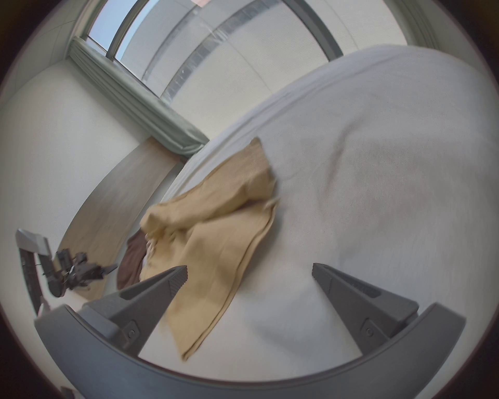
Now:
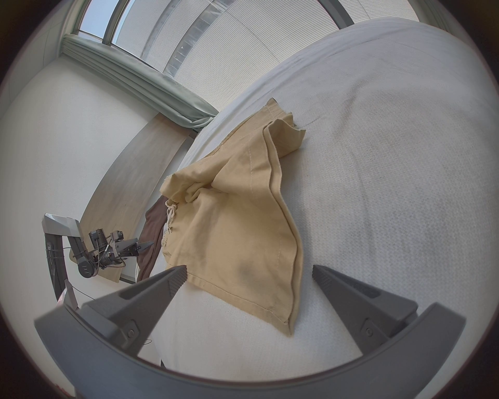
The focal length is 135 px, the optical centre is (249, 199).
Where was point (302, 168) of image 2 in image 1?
[275, 236]
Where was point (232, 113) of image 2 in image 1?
[220, 145]
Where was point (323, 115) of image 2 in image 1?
[304, 167]
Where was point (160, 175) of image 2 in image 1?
[146, 200]
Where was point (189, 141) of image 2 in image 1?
[179, 167]
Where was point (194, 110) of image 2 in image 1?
[185, 136]
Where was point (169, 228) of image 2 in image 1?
[148, 263]
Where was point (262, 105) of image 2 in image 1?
[246, 143]
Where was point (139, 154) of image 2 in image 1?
[127, 176]
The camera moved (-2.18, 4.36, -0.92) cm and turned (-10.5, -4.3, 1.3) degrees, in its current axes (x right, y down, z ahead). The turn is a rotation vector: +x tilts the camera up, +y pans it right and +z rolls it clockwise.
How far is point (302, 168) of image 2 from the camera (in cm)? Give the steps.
Match in image 1: (275, 236)
Lens distortion: small
With the camera's turn undone = (275, 236) rotated by (10.5, 4.3, -1.3) degrees = (285, 210)
Shift in y = 210 − 168 = 42 px
Pixels from centre = 210 − 199 = 11 px
Depth = (focal length × move down − pixels from centre × move ahead) ÷ shift = (135 × 4.36 − 11 × (-0.92)) ÷ 42 = (588.6 − (-10.12)) ÷ 42 = 598.72 ÷ 42 = 14.3 cm
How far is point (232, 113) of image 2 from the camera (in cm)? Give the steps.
Match in image 1: (220, 145)
Lens distortion: too large to triangulate
Depth by eye ≈ 52.5 cm
